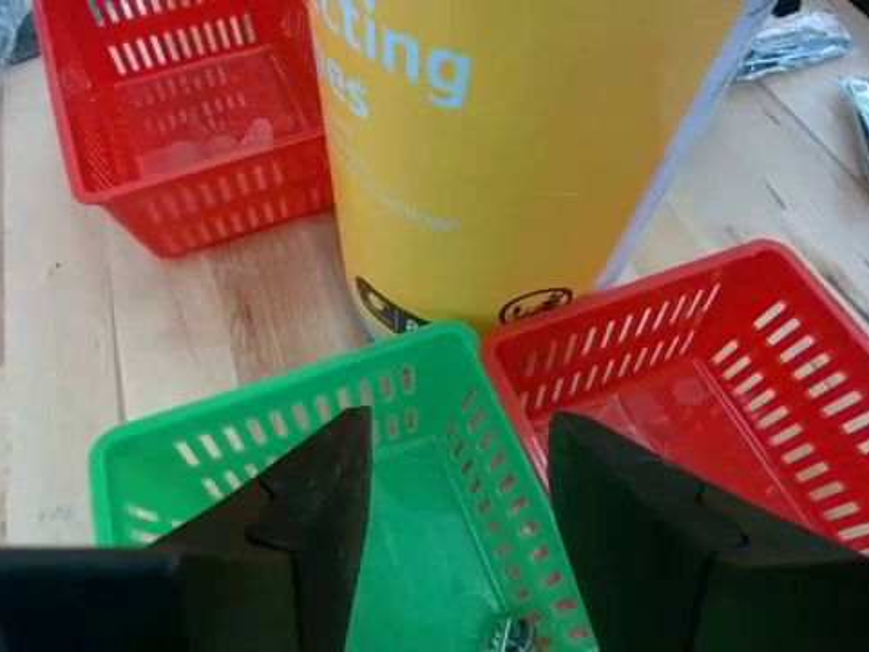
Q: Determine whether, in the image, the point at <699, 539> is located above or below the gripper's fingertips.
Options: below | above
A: below
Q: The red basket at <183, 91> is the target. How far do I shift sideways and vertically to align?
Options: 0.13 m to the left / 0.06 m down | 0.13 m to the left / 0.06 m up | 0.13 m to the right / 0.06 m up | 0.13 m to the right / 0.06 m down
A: 0.13 m to the left / 0.06 m up
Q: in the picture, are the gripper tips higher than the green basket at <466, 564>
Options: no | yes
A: yes
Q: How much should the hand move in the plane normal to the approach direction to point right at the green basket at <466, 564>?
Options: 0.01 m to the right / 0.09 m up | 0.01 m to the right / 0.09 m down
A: 0.01 m to the right / 0.09 m down
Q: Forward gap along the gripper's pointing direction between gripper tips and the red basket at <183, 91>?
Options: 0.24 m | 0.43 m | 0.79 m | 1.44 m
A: 0.24 m
